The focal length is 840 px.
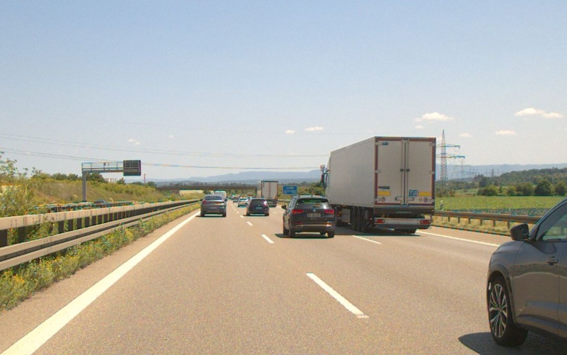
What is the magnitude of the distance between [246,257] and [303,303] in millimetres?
9218

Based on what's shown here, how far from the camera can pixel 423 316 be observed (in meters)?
11.3

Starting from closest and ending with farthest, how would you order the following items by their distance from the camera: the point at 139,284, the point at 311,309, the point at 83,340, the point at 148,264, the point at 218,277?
1. the point at 83,340
2. the point at 311,309
3. the point at 139,284
4. the point at 218,277
5. the point at 148,264

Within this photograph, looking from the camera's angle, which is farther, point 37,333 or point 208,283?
point 208,283

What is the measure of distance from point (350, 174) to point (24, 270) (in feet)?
97.7

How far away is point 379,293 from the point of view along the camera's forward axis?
45.0 ft

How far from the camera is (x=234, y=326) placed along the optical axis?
10.1 m

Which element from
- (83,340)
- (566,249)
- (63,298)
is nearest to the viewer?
(566,249)

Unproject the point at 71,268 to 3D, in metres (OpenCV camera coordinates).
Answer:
(-4.05, 1.65, 15.82)

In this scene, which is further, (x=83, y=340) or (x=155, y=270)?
(x=155, y=270)

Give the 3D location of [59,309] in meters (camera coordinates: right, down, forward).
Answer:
(-3.09, 1.73, 11.40)

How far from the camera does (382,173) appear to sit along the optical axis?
114 ft

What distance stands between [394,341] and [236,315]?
2.63 meters

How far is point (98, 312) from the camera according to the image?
36.8 feet

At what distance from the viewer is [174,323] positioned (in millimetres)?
10257

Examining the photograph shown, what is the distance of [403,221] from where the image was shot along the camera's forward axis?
35.0 metres

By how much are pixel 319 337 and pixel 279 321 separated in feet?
3.89

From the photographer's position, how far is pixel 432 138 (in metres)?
35.2

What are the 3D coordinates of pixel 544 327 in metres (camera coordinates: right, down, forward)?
(2.44, 1.34, 8.01)

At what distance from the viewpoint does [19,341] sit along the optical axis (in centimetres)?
889

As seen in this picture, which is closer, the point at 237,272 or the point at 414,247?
the point at 237,272

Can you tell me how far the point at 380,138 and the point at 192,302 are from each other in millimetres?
22997

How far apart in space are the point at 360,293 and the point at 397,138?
21792mm
